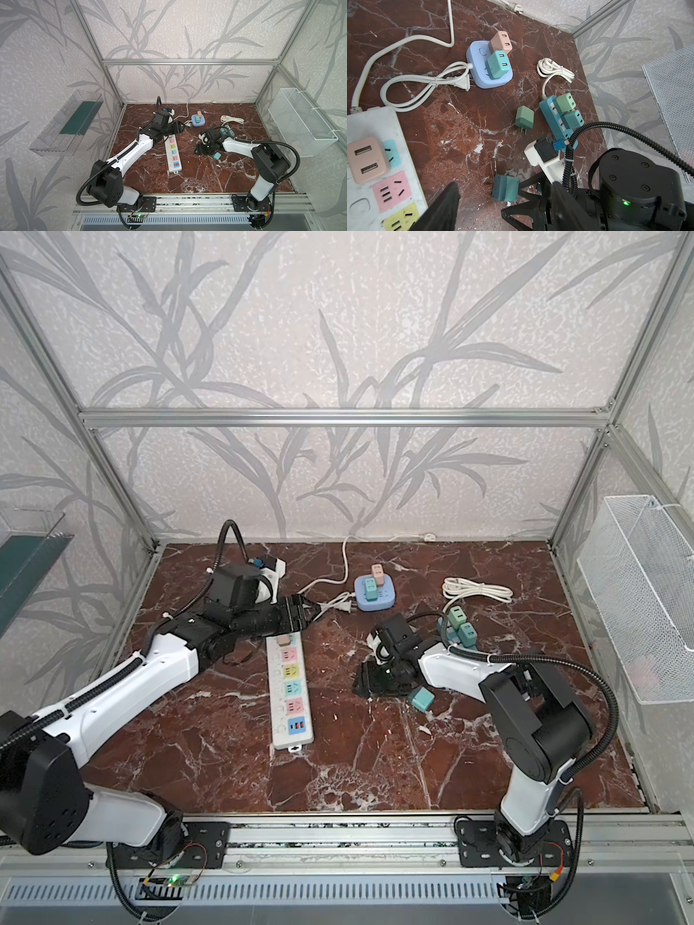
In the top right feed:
The pink adapter seen at (367,159): how far in front of the fingers, along the direction the hand points?
5.1 cm

I need to line up with the pink adapter seen at (367,159). How far sideways?
13.9 cm left

